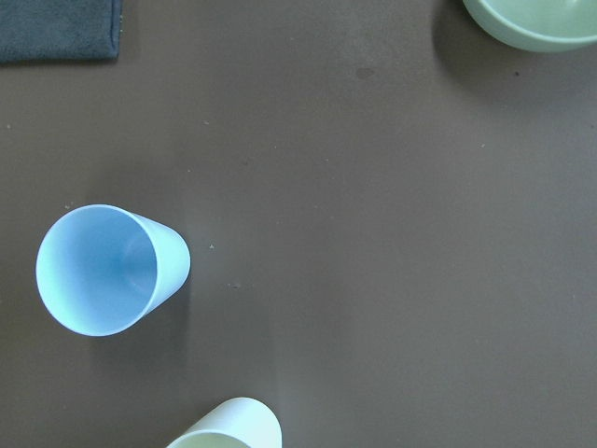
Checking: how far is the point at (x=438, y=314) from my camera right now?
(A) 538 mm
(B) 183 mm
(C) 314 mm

(C) 314 mm

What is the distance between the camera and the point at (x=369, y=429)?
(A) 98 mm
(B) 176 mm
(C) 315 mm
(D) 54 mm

(C) 315 mm

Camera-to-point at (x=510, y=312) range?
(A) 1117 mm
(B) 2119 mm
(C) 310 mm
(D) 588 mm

(C) 310 mm

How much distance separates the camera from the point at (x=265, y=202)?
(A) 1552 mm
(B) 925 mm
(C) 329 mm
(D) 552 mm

(C) 329 mm

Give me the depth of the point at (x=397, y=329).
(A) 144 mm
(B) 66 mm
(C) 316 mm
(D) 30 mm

(C) 316 mm

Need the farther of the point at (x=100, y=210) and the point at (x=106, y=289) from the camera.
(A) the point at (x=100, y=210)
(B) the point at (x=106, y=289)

(B) the point at (x=106, y=289)

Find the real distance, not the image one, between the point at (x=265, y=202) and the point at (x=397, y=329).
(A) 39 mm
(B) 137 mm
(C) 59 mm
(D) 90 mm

(B) 137 mm

